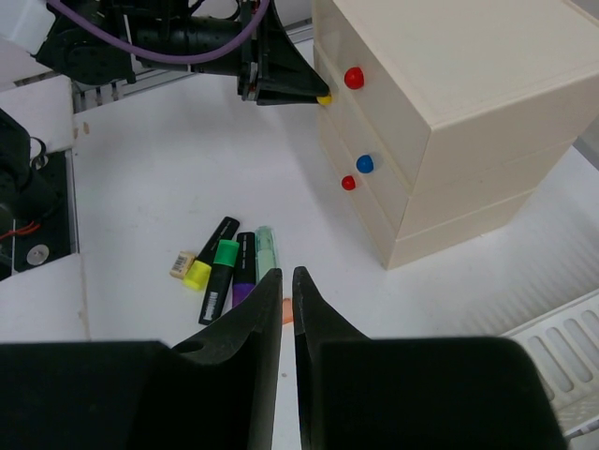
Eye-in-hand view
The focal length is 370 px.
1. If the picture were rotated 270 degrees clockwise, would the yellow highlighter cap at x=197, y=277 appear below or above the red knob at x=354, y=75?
below
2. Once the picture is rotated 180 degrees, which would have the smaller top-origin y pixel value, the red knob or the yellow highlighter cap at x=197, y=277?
the yellow highlighter cap
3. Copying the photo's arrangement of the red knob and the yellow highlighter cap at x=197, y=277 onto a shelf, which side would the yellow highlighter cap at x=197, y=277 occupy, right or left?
left
